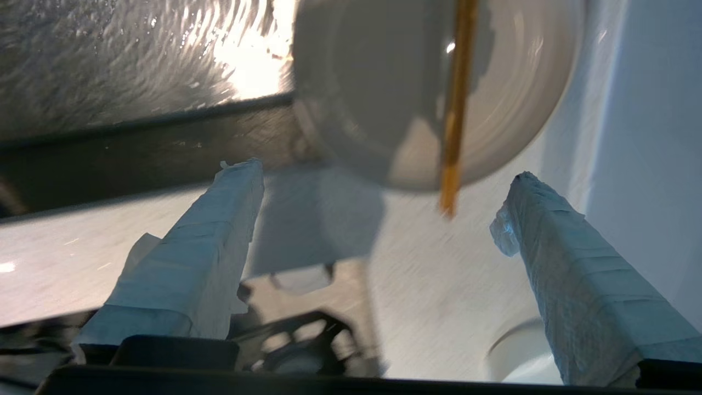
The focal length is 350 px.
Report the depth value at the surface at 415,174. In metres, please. 0.289 metres.
